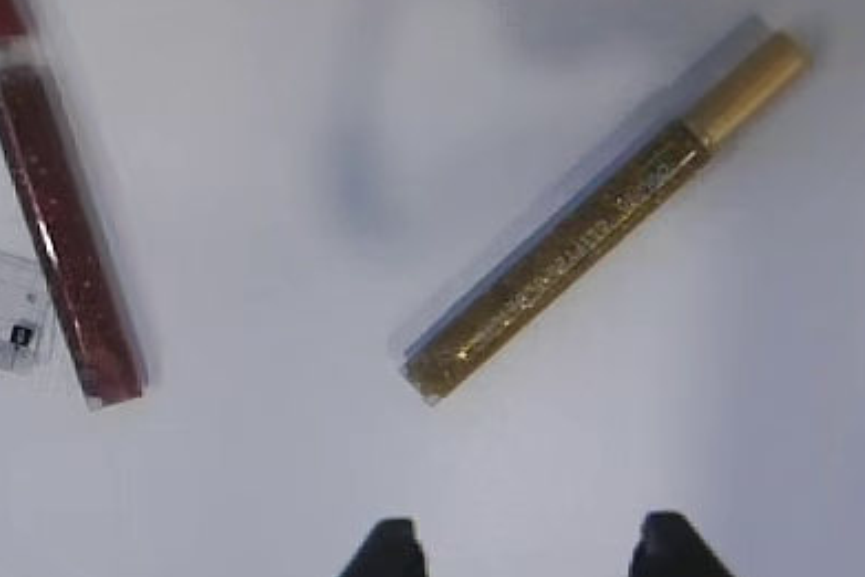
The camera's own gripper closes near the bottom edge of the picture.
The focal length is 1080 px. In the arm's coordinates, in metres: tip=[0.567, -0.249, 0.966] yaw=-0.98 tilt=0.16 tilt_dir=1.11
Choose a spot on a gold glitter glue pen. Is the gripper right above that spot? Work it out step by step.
Gold glitter glue pen: at (605, 215)
Spot straight below the gripper: (560, 242)
Offset right in the image: about 0.012 m
Offset up in the image: about 0.007 m
Image right, in the arm's axes = (cos(yaw), sin(yaw)) = (cos(-0.98), sin(-0.98)) = (0.557, -0.830)
Image up, in the arm's axes = (-sin(yaw), cos(yaw)) = (0.830, 0.557)
Move = offset right * image right + offset up * image up = 0.012 * (0.557, -0.830) + 0.007 * (0.830, 0.557) = (0.012, -0.006) m
Target = tip + move = (0.567, -0.249) + (0.012, -0.006) = (0.579, -0.255) m
Length of the move = sqrt(0.012^2 + (-0.006)^2) = 0.013 m
Lined up (within 0.02 m)? 0.013 < 0.02, so yes
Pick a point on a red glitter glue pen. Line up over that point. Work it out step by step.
Red glitter glue pen: at (38, 149)
Spot straight below the gripper: (560, 242)
Offset right in the image: about -0.135 m
Offset up in the image: about 0.021 m
Image right, in the arm's axes = (cos(yaw), sin(yaw)) = (cos(-0.98), sin(-0.98)) = (0.557, -0.830)
Image up, in the arm's axes = (-sin(yaw), cos(yaw)) = (0.830, 0.557)
Move = offset right * image right + offset up * image up = -0.135 * (0.557, -0.830) + 0.021 * (0.830, 0.557) = (-0.058, 0.124) m
Target = tip + move = (0.567, -0.249) + (-0.058, 0.124) = (0.509, -0.125) m
Length of the move = sqrt((-0.058)^2 + 0.124^2) = 0.137 m
Lined up already (within 0.02 m)? 0.137 >= 0.02, so no
